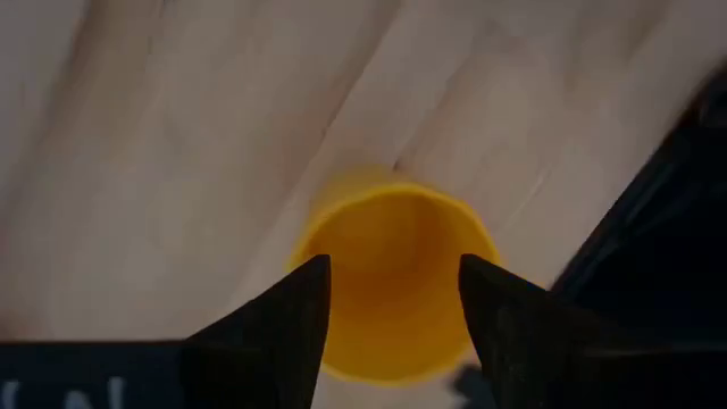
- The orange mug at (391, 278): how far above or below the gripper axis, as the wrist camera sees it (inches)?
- About 2.6 inches down.
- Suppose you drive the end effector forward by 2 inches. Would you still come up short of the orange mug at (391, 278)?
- Yes.
